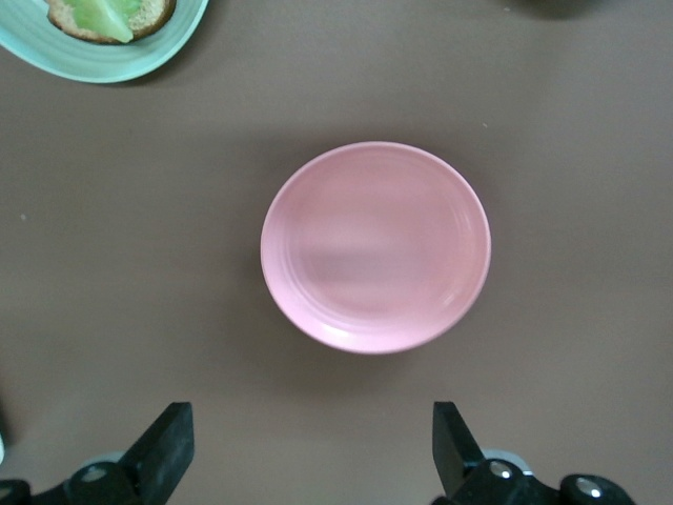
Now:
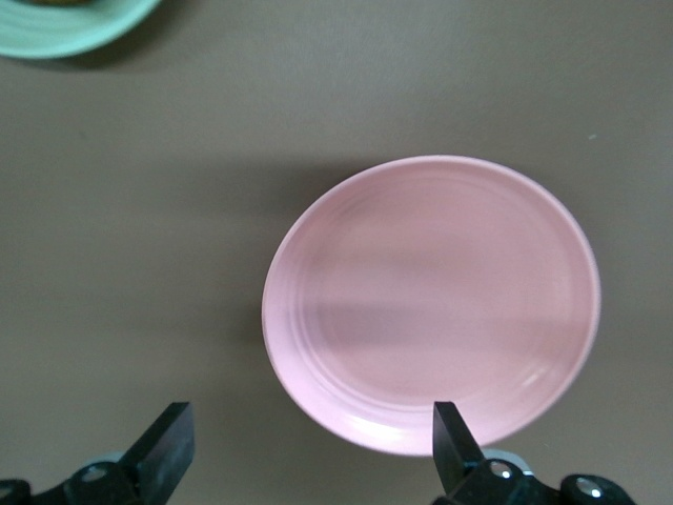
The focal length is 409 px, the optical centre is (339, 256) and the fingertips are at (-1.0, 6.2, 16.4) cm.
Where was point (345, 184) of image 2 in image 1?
[312, 163]
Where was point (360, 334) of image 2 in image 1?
[331, 270]
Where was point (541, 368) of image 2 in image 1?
[455, 290]
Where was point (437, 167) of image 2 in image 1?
[376, 150]
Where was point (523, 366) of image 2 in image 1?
[444, 289]
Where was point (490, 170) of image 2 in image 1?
[412, 152]
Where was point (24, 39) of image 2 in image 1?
[96, 69]
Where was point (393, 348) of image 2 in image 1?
[356, 279]
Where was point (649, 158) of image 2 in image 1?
[525, 140]
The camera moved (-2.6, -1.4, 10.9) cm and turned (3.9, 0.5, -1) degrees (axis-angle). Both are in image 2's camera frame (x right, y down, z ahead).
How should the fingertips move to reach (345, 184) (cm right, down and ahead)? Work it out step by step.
Same point in image 1: (312, 163)
Lens distortion: small
Without the rotation = (312, 163) rotated by (-3.9, -0.5, 1) degrees = (310, 191)
Shift in x = 310 − 345 = -35 px
Pixels from centre = 310 − 339 = -29 px
Depth = (focal length × move right − pixels from centre × move ahead) ÷ shift = (409 × (-2.6) − (-29) × 10.9) ÷ (-35) = (-1063.4 − (-316.1)) ÷ (-35) = -747.3 ÷ (-35) = 21.4 cm
Right of the camera = (x − centre x) × depth ÷ focal length = (345 − 339) × 21.4 ÷ 409 = 0.3 cm
Down from the camera = (y − centre y) × depth ÷ focal length = (184 − 256) × 21.4 ÷ 409 = -3.8 cm
Offset = (right, down, depth) − fingertips = (0.3, -3.8, 21.4) − (-1.0, 6.2, 16.4) = (1.3, -10.0, 5.0) cm
Between the fingers? no
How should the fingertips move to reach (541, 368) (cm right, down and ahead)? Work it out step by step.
Same point in image 1: (455, 290)
Lens distortion: small
Without the rotation = (455, 290) rotated by (-3.9, -0.5, 1) degrees = (451, 320)
Shift in x = 451 − 541 = -90 px
Pixels from centre = 451 − 339 = 112 px
Depth = (focal length × move right − pixels from centre × move ahead) ÷ shift = (409 × (-2.6) − 112 × 10.9) ÷ (-90) = (-1063.4 − 1220.8) ÷ (-90) = -2284.2 ÷ (-90) = 25.4 cm
Right of the camera = (x − centre x) × depth ÷ focal length = (541 − 339) × 25.4 ÷ 409 = 12.5 cm
Down from the camera = (y − centre y) × depth ÷ focal length = (368 − 256) × 25.4 ÷ 409 = 7.0 cm
Offset = (right, down, depth) − fingertips = (12.5, 7.0, 25.4) − (-1.0, 6.2, 16.4) = (13.5, 0.8, 9.0) cm
Between the fingers? no
